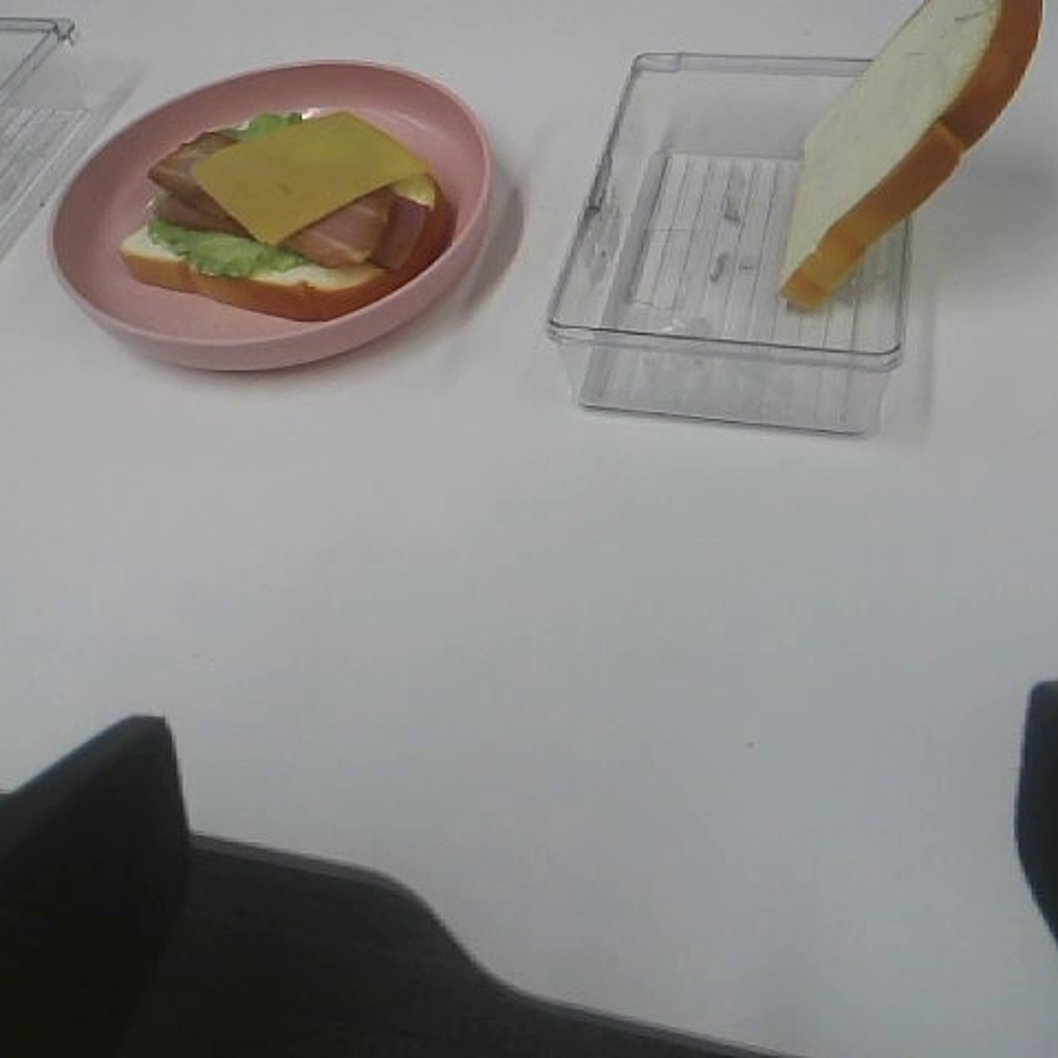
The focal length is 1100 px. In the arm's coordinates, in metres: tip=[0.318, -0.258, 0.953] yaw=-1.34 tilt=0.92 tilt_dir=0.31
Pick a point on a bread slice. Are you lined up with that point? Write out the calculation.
Bread slice: pixel (948, 71)
Where the gripper would land if lowered straight down: (648, 1016)
Offset right in the picture ≈ 0.121 m
Offset up in the picture ≈ 0.299 m
Picture right, in the arm's axes = (cos(yaw), sin(yaw)) = (cos(-1.34), sin(-1.34)) = (0.229, -0.973)
Picture up, in the arm's axes = (-sin(yaw), cos(yaw)) = (0.973, 0.229)
Move = offset right · picture right + offset up · picture up = 0.121 · (0.229, -0.973) + 0.299 · (0.973, 0.229) = (0.319, -0.049) m
New position = tip + move = (0.318, -0.258) + (0.319, -0.049) = (0.637, -0.307) m
Length of the move = √(0.319² + (-0.049)²) = 0.323 m
Lined up (within 0.02 m)? 0.323 ≥ 0.02, so no
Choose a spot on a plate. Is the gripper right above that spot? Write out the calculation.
Plate: pixel (179, 329)
Where the gripper would land if lowered straight down: (648, 1016)
Offset right in the picture ≈ -0.199 m
Offset up in the picture ≈ 0.283 m
Picture right, in the arm's axes = (cos(yaw), sin(yaw)) = (cos(-1.34), sin(-1.34)) = (0.229, -0.973)
Picture up, in the arm's axes = (-sin(yaw), cos(yaw)) = (0.973, 0.229)
Move = offset right · picture right + offset up · picture up = -0.199 · (0.229, -0.973) + 0.283 · (0.973, 0.229) = (0.230, 0.258) m
New position = tip + move = (0.318, -0.258) + (0.230, 0.258) = (0.548, 0.000) m
Length of the move = √(0.230² + 0.258²) = 0.346 m
Lined up (within 0.02 m)? 0.346 ≥ 0.02, so no
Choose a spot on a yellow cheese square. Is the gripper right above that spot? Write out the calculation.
Yellow cheese square: pixel (278, 181)
Where the gripper would land if lowered straight down: (648, 1016)
Offset right in the picture ≈ -0.154 m
Offset up in the picture ≈ 0.344 m
Picture right, in the arm's axes = (cos(yaw), sin(yaw)) = (cos(-1.34), sin(-1.34)) = (0.229, -0.973)
Picture up, in the arm's axes = (-sin(yaw), cos(yaw)) = (0.973, 0.229)
Move = offset right · picture right + offset up · picture up = -0.154 · (0.229, -0.973) + 0.344 · (0.973, 0.229) = (0.299, 0.229) m
New position = tip + move = (0.318, -0.258) + (0.299, 0.229) = (0.617, -0.029) m
Length of the move = √(0.299² + 0.229²) = 0.377 m
Lined up (within 0.02 m)? 0.377 ≥ 0.02, so no
